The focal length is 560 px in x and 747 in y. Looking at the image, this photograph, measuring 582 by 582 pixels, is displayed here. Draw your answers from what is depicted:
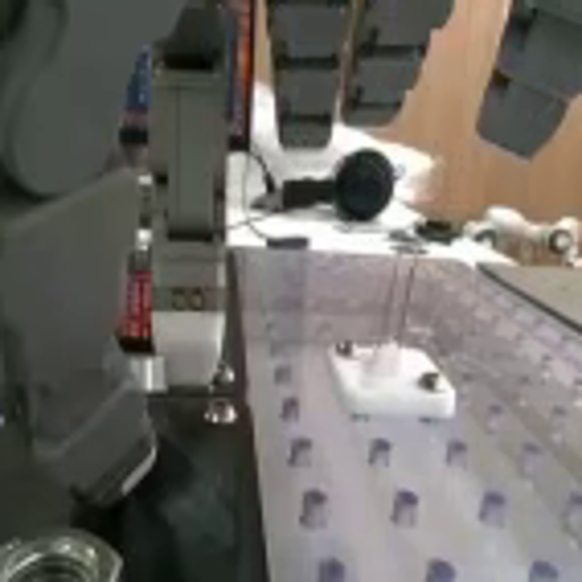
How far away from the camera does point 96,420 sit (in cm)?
10.4

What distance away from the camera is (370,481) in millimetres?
153

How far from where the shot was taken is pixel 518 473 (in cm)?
16.4

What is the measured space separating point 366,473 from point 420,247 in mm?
710

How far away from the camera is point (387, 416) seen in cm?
18.8

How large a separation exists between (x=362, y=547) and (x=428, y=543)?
0.054 ft

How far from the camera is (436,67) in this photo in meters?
2.471

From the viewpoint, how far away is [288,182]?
1.047 metres

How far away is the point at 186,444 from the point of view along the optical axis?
146 mm

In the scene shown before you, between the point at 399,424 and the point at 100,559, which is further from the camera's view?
the point at 399,424

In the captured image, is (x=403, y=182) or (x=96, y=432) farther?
(x=403, y=182)

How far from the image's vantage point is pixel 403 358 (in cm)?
21.2

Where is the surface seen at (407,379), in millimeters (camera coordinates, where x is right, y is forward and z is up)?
(41, 199, -24)

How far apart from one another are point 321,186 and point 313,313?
770 mm

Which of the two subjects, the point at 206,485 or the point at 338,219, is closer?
the point at 206,485

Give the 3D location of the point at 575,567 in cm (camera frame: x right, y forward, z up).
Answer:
(6.6, 12.9, -4.8)

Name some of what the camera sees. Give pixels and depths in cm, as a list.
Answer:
- small white block [391,383]: 19.5 cm
